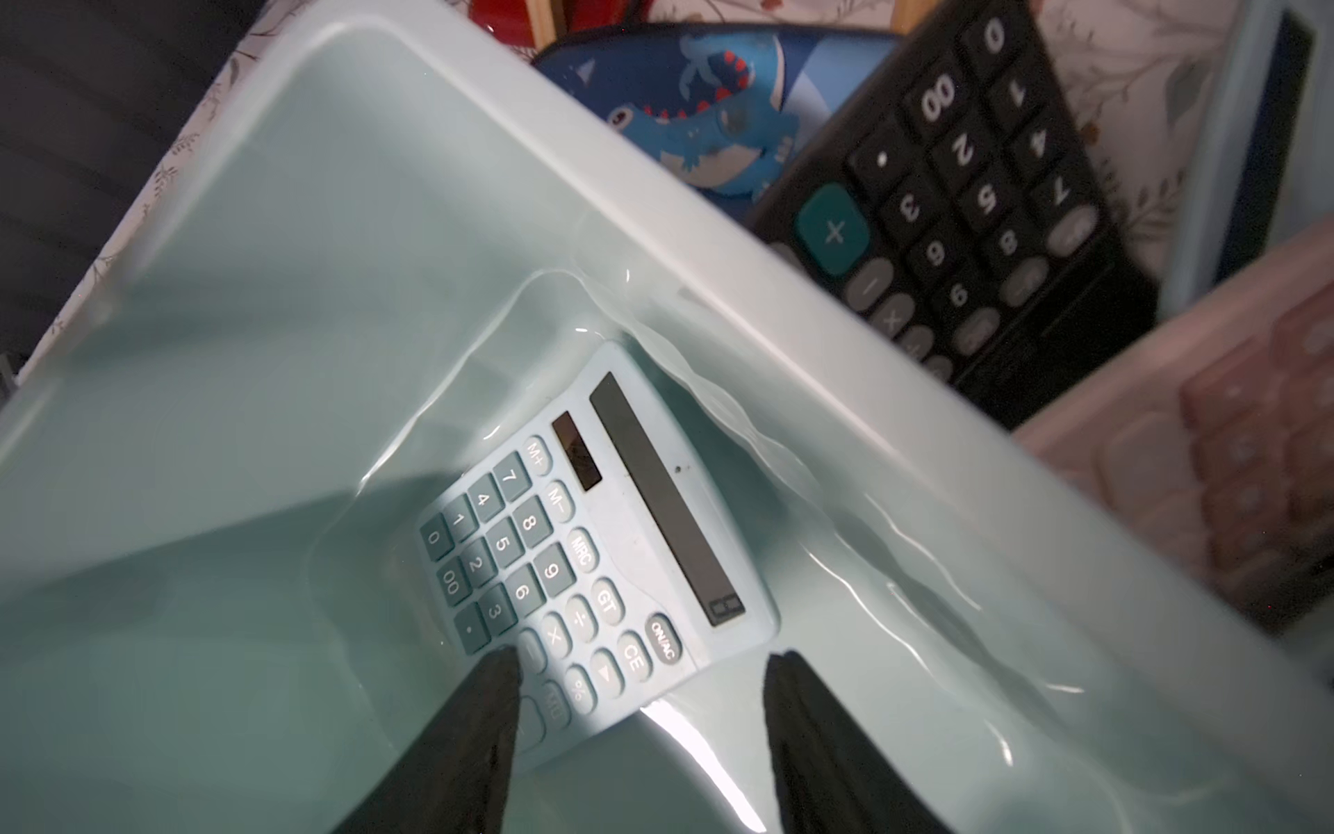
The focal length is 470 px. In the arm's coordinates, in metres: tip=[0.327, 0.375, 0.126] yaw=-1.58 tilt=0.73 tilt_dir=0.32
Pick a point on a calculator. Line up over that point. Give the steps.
Calculator: at (599, 550)
Going straight down, the gripper lands at: (708, 608)
Offset right in the image ≈ -0.045 m
Offset up in the image ≈ 0.018 m
Image right, in the arm's axes = (cos(yaw), sin(yaw)) = (cos(-1.58), sin(-1.58)) = (-0.009, -1.000)
Image up, in the arm's axes = (-sin(yaw), cos(yaw)) = (1.000, -0.009)
Move = offset right × image right + offset up × image up = -0.045 × (-0.009, -1.000) + 0.018 × (1.000, -0.009) = (0.018, 0.045) m
Target = tip + move = (0.327, 0.375) + (0.018, 0.045) = (0.345, 0.420) m
Distance to move = √(0.018² + 0.045²) = 0.048 m
Lined up to begin with (within 0.02 m)? 0.048 ≥ 0.02, so no
